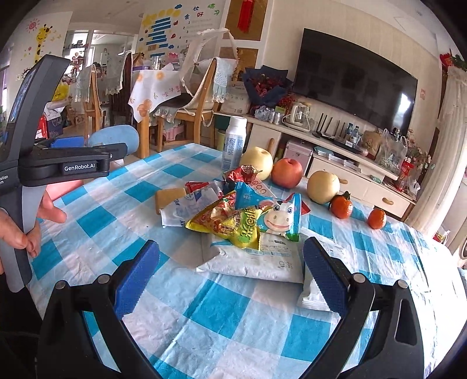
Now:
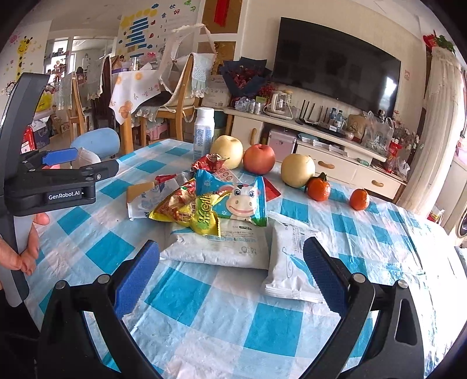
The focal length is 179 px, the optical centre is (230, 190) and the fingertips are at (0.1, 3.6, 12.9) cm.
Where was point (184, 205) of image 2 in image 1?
[228, 218]
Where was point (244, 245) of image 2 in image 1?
[281, 260]
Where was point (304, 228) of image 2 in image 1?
[332, 244]
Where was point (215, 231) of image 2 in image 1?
[255, 245]
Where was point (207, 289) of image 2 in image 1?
[247, 302]
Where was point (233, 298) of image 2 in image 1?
[271, 310]
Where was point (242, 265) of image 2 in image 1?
[281, 279]
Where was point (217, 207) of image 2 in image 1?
[258, 221]
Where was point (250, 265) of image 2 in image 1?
[288, 279]
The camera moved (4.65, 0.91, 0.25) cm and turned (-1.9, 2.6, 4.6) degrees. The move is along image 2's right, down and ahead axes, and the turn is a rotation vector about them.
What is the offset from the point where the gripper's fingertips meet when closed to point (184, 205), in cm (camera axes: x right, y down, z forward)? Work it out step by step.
Match in image 1: (228, 218)
Lens distortion: small
Corrected for the turn = (228, 218) rotated by (1.9, -2.6, -4.6) degrees = (222, 212)
Shift in x = 222 − 184 = 38 px
Pixels from centre = 222 − 230 = -8 px
Depth = (focal length × move right − pixels from centre × move ahead) / shift = (179 × 4.65 − (-8) × 0.25) / 38 = (832.35 − (-2)) / 38 = 834.35 / 38 = 22.0 cm
Right of the camera ≈ -5.8 cm
Down from the camera ≈ 2.0 cm
Offset = (right, down, depth) − fingertips = (-5.8, 2.0, 22.0) − (0.1, 3.6, 12.9) = (-5.9, -1.6, 9.1) cm
Would closing now pinch that exact spot? no
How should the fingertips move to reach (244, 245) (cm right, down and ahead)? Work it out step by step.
Match in image 1: (281, 260)
Lens distortion: too large to triangulate
Depth by eye ≈ 22.0 cm
Right of the camera ≈ 1.7 cm
Down from the camera ≈ 7.1 cm
Offset = (right, down, depth) − fingertips = (1.7, 7.1, 22.0) − (0.1, 3.6, 12.9) = (1.6, 3.5, 9.1) cm
Would closing now pinch that exact spot? no
